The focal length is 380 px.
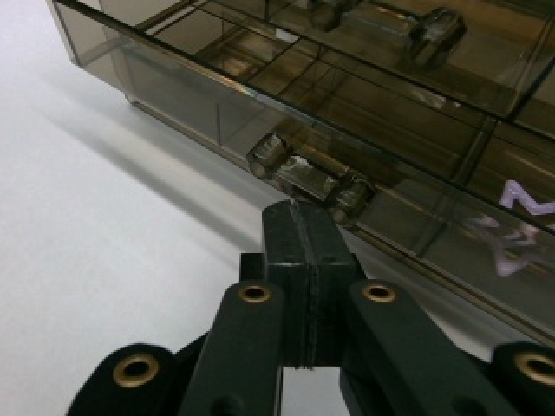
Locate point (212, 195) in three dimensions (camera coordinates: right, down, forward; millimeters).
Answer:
(-28, -6, 162)

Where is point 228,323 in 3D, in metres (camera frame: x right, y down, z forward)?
(-0.008, 0.019, 0.062)

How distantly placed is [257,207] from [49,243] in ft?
0.28

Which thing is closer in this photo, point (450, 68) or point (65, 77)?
point (450, 68)

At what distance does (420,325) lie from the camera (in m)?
0.06

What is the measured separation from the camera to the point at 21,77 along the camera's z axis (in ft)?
0.66

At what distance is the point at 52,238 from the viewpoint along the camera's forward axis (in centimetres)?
14.5

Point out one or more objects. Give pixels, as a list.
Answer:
- small clear latch (311, 177)

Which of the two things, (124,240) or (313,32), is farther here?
(124,240)

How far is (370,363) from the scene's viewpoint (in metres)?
0.06

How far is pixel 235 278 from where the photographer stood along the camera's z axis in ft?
0.46

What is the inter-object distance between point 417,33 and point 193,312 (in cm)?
10.8

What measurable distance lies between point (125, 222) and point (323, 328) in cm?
10.4

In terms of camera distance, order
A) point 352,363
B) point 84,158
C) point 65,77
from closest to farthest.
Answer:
point 352,363 < point 84,158 < point 65,77

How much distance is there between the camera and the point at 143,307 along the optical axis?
132 mm

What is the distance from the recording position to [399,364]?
0.176 ft

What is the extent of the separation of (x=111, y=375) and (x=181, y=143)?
13.8 cm

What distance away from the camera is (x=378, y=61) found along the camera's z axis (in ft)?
0.32
